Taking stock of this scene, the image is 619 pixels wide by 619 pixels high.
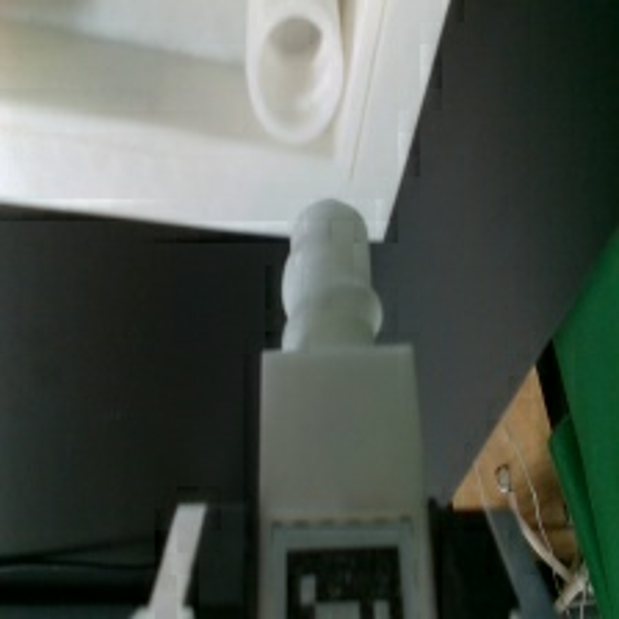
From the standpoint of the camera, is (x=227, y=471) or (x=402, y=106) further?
(x=227, y=471)

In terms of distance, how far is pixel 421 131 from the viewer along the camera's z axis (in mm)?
203

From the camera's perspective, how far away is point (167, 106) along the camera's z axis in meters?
0.16

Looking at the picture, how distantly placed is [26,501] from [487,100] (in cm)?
36.8

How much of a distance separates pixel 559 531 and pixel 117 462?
223.9cm

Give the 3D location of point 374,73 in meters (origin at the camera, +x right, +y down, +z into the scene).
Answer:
(0.022, -0.046, 0.156)

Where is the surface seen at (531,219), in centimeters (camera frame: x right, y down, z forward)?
(11.8, -2.6, 23.7)

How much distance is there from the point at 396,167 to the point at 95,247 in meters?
0.15

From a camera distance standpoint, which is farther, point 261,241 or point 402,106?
point 261,241

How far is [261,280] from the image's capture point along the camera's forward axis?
0.24 meters

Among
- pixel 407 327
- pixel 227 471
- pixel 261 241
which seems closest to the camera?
pixel 261 241

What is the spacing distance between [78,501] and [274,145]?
0.28 metres

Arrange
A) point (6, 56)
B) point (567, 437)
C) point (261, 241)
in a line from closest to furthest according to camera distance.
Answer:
1. point (6, 56)
2. point (261, 241)
3. point (567, 437)

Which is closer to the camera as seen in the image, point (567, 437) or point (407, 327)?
point (407, 327)

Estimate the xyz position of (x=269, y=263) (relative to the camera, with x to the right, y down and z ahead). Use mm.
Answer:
(-24, -12, 238)

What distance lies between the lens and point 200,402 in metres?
0.30

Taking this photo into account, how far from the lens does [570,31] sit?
7.29 inches

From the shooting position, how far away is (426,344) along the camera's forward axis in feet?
0.93

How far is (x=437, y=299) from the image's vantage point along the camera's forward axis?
26.3cm

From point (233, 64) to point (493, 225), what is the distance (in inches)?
5.79

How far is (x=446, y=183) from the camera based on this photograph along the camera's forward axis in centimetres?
22.0

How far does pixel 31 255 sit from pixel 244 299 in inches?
4.22

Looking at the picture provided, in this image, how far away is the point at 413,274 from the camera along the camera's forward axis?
250 mm
